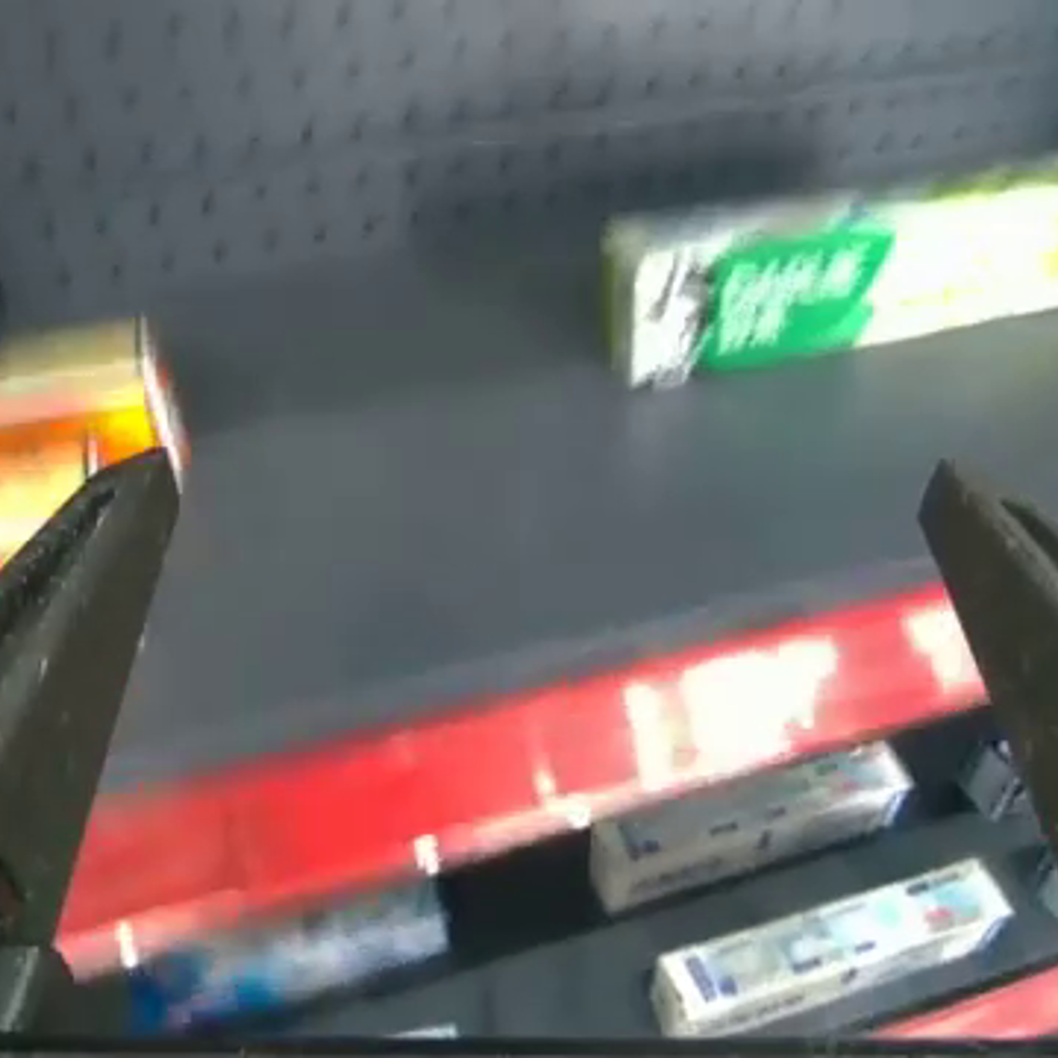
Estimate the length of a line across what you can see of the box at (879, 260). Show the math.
Actual size ≈ 6.2 cm
Opposite edges: (870, 194), (891, 339)
Size in pixels = sqrt((891 - 870)^2 + (339 - 194)^2) = 147 px
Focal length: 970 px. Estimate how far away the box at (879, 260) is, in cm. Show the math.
Depth = focal length * actual size / size in pixels = 970 * 6.2 / 147 = 40.9 cm
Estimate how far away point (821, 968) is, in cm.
59.2
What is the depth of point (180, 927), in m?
0.269
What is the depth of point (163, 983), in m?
0.599
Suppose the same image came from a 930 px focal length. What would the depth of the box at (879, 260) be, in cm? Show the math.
Depth = focal length * actual size / size in pixels = 930 * 6.2 / 147 = 39.2 cm
